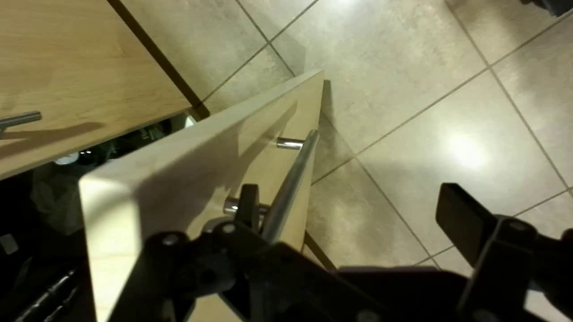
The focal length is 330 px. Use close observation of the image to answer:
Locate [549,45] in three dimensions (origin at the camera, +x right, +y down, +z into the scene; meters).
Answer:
(0.540, -0.241, 0.679)

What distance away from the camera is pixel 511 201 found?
793mm

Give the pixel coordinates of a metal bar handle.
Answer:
(293, 179)

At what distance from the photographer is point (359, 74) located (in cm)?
76.6

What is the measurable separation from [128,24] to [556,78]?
3.261ft

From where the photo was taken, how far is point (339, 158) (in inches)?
33.02

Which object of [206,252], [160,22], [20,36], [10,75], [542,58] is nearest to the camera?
[206,252]

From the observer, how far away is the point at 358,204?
0.868 metres

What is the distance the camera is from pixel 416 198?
833mm

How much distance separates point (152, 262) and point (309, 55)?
740mm

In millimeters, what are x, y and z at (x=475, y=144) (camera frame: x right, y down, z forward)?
(436, -41, 767)

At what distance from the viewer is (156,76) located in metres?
0.693

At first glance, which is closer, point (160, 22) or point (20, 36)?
point (20, 36)

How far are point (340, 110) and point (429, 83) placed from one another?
0.208 m

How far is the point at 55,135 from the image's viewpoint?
0.423m

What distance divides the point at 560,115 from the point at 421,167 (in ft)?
0.996

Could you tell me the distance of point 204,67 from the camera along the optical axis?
830mm

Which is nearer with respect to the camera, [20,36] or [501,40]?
[20,36]
